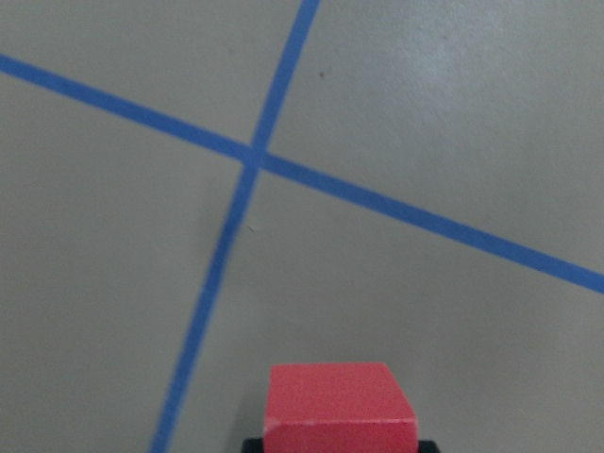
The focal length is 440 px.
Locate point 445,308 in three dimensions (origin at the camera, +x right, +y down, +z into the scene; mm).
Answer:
(89, 52, 270)

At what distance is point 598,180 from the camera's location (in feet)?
0.868

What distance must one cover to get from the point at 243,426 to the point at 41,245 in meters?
0.172

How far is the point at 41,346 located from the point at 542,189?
1.082 ft

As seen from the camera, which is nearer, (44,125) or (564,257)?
(564,257)

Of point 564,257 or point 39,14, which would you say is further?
point 39,14

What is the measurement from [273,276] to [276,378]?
110mm

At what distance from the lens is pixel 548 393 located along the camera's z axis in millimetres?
260

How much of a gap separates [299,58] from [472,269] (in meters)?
0.169

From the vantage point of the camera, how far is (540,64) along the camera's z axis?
26.6 cm

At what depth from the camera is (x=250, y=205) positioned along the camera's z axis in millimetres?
272

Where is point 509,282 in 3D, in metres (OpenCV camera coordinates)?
(0.128, 0.036, 0.268)

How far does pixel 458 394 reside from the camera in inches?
10.39

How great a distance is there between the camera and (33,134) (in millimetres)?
279

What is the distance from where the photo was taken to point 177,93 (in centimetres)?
27.4

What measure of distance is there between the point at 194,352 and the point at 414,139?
19.1 centimetres

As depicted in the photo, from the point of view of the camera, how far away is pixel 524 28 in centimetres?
26.6

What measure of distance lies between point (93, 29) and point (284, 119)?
0.442 ft

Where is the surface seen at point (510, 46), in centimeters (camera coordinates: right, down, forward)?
(12.5, -10.7, 26.0)

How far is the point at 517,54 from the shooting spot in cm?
26.0
